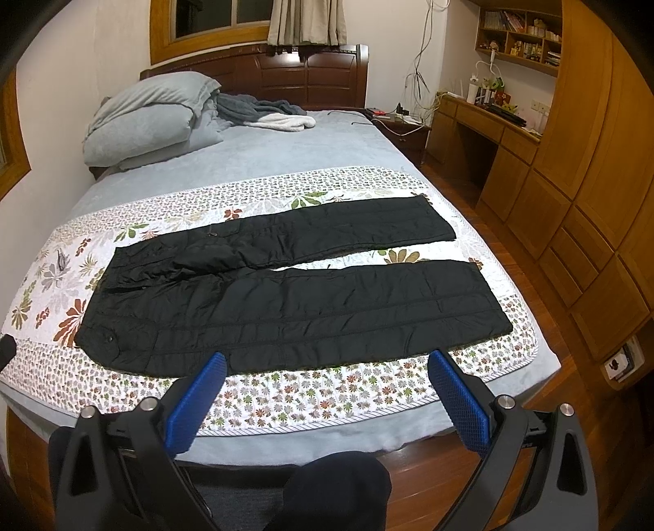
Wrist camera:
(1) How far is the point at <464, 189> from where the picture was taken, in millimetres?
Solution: 1902 mm
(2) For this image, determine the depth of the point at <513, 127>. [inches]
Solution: 42.3 in
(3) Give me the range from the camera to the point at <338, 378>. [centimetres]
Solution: 37.1 cm
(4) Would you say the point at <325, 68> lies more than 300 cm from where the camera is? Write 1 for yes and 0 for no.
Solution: 0
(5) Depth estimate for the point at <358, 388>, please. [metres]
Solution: 0.358 m
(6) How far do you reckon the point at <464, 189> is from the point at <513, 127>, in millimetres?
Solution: 851 mm
